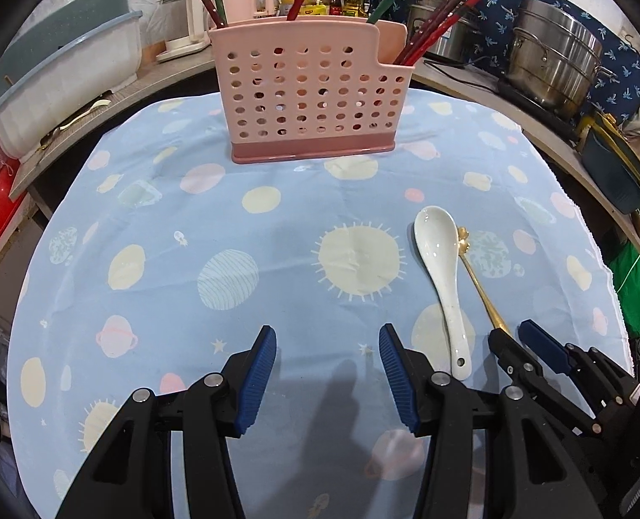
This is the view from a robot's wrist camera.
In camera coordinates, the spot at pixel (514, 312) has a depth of 16.3cm.
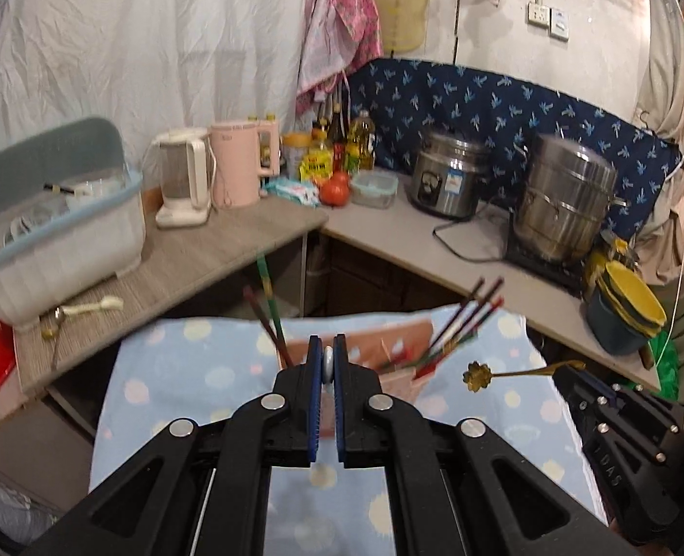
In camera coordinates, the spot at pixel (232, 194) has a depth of 75.4cm.
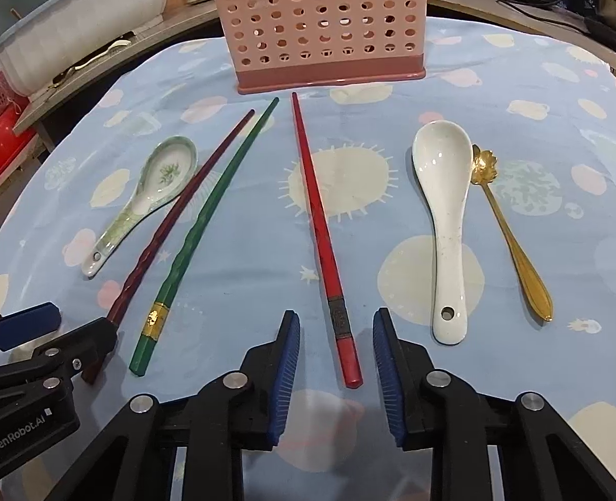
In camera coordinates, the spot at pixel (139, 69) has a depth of 39.8cm.
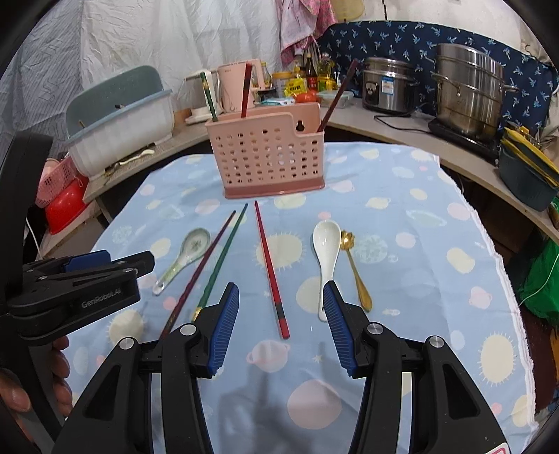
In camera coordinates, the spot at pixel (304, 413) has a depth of 14.1cm.
